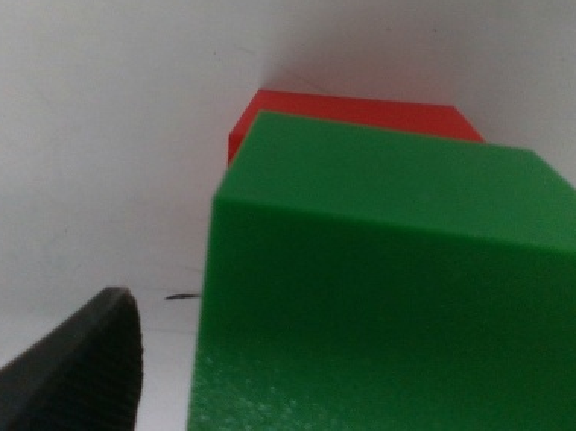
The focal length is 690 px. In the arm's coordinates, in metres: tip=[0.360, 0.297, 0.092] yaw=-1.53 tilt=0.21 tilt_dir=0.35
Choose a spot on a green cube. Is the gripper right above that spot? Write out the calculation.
Green cube: at (417, 287)
Where the gripper would land: (332, 255)
Gap right in the image ≈ 0.011 m
Gap up in the image ≈ 0.026 m (measured parallel to the ground, though from here the point appears below the landing spot)
Image right, in the arm's axes = (cos(yaw), sin(yaw)) = (cos(-1.53), sin(-1.53)) = (0.041, -0.999)
Image up, in the arm's axes = (-sin(yaw), cos(yaw)) = (0.999, 0.041)
Move = gap right * image right + gap up * image up = 0.011 * (0.041, -0.999) + 0.026 * (0.999, 0.041) = (0.026, -0.010) m
Target = tip + move = (0.360, 0.297) + (0.026, -0.010) = (0.386, 0.287) m
Distance to move = sqrt(0.026^2 + (-0.010)^2) = 0.028 m
Lined up (within 0.02 m)? 0.028 >= 0.02, so no
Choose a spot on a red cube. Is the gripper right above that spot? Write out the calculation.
Red cube: at (386, 114)
Where the gripper would land: (332, 255)
Gap right in the image ≈ 0.013 m
Gap up in the image ≈ 0.038 m
Image right, in the arm's axes = (cos(yaw), sin(yaw)) = (cos(-1.53), sin(-1.53)) = (0.041, -0.999)
Image up, in the arm's axes = (-sin(yaw), cos(yaw)) = (0.999, 0.041)
Move = gap right * image right + gap up * image up = 0.013 * (0.041, -0.999) + 0.038 * (0.999, 0.041) = (0.038, -0.011) m
Target = tip + move = (0.360, 0.297) + (0.038, -0.011) = (0.398, 0.286) m
Distance to move = sqrt(0.038^2 + (-0.011)^2) = 0.040 m
Lined up (within 0.02 m)? 0.040 >= 0.02, so no
